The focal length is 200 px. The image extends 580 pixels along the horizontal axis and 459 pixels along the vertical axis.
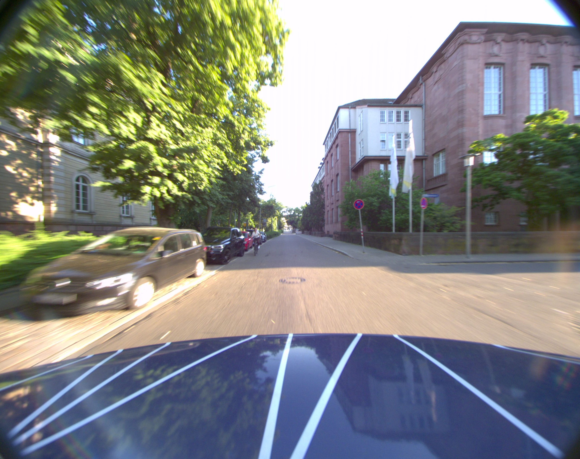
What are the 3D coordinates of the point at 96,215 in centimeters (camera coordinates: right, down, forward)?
(-1916, -154, 2003)

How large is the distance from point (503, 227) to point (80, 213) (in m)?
37.8

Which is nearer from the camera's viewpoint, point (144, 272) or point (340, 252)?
point (144, 272)

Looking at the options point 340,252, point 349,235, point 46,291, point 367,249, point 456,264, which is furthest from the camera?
point 349,235

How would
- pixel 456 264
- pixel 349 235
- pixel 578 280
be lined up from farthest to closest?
pixel 349 235
pixel 456 264
pixel 578 280

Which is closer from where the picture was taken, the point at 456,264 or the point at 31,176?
the point at 456,264

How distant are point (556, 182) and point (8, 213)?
35.1 meters

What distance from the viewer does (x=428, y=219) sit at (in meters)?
14.6

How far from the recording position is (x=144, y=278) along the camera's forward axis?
426 centimetres

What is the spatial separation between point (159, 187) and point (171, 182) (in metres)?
3.38

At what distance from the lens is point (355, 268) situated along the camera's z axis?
8530 millimetres

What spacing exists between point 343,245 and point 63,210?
24.0 meters

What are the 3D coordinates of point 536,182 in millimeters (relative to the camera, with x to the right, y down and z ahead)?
(15518, -3120, 12896)

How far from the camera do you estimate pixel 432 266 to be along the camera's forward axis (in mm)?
9076

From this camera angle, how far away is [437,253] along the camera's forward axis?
10869mm

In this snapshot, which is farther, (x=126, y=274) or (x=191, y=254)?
(x=191, y=254)

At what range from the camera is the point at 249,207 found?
27.2 m

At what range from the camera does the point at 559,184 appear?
1152cm

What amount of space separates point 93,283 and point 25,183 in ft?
66.5

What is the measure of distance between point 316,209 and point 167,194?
33.0 meters

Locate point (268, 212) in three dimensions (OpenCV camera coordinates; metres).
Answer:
(-5.40, -4.77, 49.36)

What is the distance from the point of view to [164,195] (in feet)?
32.3

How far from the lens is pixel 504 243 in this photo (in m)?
11.0
